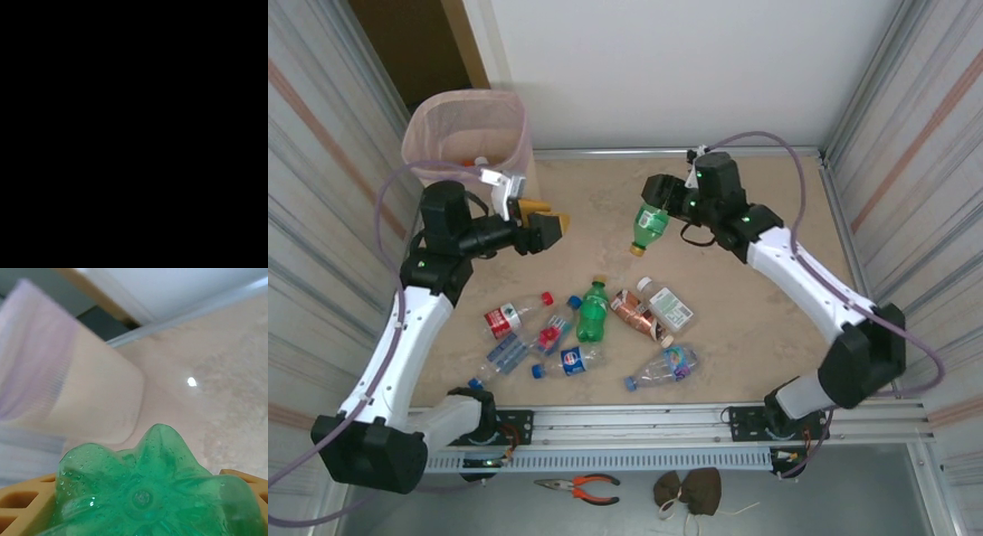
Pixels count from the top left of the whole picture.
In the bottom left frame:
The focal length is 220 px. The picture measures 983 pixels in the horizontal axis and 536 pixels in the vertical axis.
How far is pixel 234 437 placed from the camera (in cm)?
34.1

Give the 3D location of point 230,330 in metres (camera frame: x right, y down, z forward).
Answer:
(0.188, -0.138, 0.414)

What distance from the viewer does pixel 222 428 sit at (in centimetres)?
35.9

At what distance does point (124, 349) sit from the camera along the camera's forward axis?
2.157 feet

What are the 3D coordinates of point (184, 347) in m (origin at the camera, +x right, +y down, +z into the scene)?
(0.114, -0.124, 0.487)

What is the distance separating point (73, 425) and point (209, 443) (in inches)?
9.85

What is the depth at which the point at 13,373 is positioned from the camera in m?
0.320

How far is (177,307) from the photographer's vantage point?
61.6 cm

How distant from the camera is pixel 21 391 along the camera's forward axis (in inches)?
13.20

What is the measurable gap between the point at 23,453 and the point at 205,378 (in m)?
0.592

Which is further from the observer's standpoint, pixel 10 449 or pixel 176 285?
pixel 10 449

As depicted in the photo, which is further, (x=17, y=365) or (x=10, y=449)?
(x=10, y=449)

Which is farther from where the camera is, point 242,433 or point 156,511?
point 242,433

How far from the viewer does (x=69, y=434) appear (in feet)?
1.486

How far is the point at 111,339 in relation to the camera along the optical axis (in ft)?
2.519

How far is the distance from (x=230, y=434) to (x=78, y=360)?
0.953ft

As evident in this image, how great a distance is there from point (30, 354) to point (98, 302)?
0.412m

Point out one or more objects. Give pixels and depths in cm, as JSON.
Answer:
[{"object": "bin", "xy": [54, 391], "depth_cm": 37.0}]
